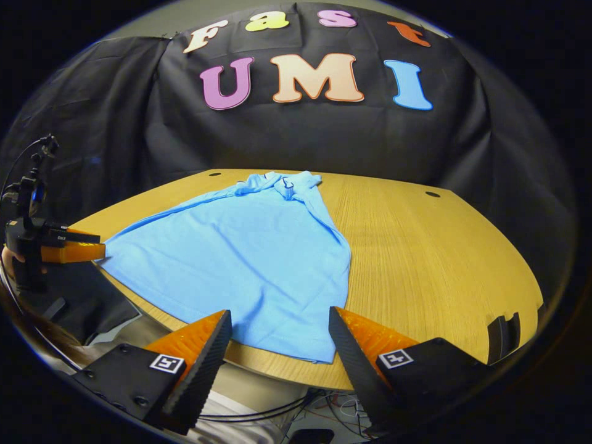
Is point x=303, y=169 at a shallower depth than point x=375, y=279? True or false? False.
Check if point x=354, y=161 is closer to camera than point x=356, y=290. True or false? False.
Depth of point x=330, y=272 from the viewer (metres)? 0.224 m from the camera.
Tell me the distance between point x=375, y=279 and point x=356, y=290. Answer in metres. Around 0.031 m, point to point.
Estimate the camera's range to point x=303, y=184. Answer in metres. Its depth is about 0.538 m.
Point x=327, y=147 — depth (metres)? The camera is 0.728 m from point x=327, y=147.
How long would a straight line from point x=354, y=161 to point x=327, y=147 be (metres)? Around 0.127 m, point to point.
